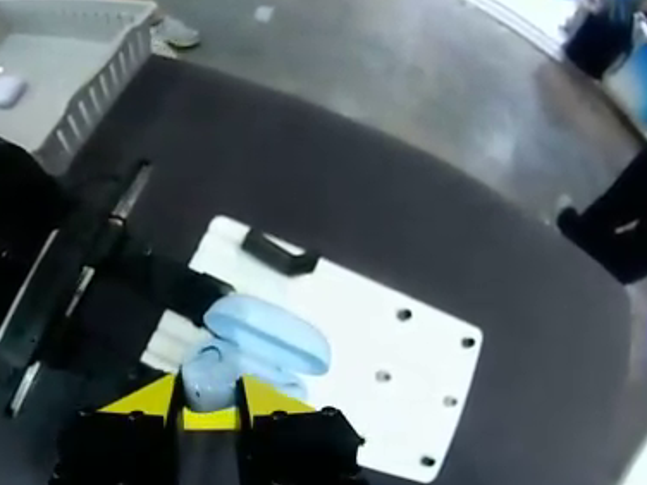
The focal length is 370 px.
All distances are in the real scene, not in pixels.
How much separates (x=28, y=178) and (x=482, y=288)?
15.61 inches

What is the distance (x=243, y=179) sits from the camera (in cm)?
34.6

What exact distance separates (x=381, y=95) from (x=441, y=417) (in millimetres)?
1385

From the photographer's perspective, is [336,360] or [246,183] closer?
[336,360]

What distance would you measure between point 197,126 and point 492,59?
2108 mm

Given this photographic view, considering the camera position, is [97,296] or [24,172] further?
[97,296]

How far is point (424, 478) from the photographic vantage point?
0.283 metres

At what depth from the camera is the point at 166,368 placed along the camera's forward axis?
0.876ft

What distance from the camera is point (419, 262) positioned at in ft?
1.183

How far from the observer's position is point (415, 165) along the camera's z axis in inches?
15.90

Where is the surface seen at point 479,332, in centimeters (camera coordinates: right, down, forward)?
(16.5, 8.9, 34.5)

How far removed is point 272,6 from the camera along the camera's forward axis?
61.28 inches

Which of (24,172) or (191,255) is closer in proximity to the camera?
(24,172)

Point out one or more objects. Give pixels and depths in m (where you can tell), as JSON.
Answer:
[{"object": "white case", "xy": [6, 90], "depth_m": 0.298}, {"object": "earbud", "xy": [203, 377]}, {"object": "grey basket", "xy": [40, 54], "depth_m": 0.347}]

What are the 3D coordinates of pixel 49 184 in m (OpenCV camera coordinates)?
(-0.099, -0.022, 0.105)

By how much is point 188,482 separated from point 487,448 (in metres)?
0.295

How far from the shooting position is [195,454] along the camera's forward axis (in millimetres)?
251

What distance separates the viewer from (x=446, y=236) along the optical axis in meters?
0.380
